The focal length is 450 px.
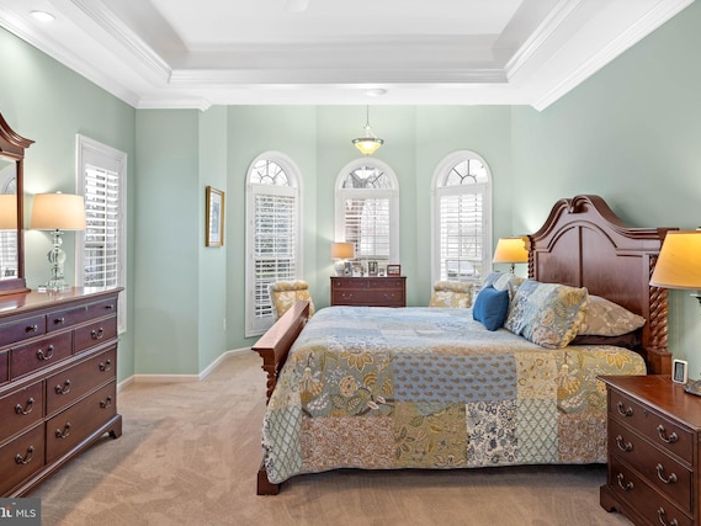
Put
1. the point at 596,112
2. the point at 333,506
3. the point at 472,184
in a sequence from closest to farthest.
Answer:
the point at 333,506
the point at 596,112
the point at 472,184

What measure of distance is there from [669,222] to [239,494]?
3.03 metres

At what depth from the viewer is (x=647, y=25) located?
115 inches

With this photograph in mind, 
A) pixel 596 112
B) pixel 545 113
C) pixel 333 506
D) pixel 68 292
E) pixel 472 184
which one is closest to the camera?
pixel 333 506

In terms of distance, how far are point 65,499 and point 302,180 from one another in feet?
15.8

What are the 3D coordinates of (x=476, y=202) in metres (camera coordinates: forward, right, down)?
(6.16, 1.71, -0.82)

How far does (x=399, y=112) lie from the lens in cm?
662

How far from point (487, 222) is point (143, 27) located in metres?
4.45

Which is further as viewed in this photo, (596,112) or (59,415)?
(596,112)

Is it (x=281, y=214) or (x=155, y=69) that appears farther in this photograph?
(x=281, y=214)

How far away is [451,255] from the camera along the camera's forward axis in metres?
6.42

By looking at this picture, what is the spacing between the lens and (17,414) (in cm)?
231

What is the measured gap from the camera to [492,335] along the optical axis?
308 centimetres

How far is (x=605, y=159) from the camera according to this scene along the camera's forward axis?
136 inches

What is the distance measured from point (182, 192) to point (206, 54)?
1343 millimetres

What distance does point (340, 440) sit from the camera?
261 cm

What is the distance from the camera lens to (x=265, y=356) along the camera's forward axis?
250 cm

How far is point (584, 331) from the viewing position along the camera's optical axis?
280cm

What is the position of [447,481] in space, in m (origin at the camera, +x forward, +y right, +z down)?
(2.67, 0.57, 1.29)

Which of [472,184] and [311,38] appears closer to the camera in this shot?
[311,38]

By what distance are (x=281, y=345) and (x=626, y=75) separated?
302 cm

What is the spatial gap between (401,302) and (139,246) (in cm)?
334

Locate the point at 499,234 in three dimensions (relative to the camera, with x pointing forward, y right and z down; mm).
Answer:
(5929, 1951, -371)
